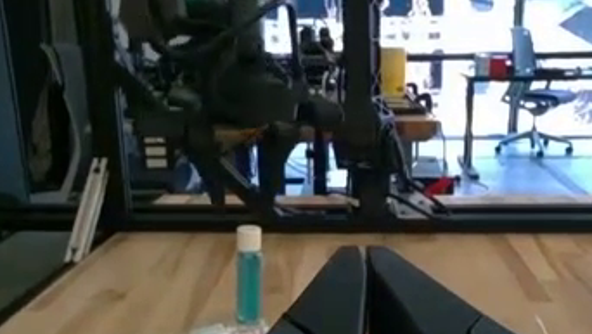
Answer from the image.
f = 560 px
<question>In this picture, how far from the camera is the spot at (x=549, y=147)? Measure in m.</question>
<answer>About 4.374m from the camera.</answer>
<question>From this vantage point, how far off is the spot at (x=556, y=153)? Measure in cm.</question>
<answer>The camera is 435.8cm from the spot at (x=556, y=153).</answer>
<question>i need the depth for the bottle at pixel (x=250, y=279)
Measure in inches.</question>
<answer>Depth: 20.3in.</answer>
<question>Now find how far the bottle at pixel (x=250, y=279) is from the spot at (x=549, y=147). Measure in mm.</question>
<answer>~4376mm</answer>
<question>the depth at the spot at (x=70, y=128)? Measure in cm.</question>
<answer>The spot at (x=70, y=128) sits about 219.6cm away.</answer>
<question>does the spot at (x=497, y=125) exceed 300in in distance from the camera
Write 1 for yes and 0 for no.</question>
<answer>0</answer>
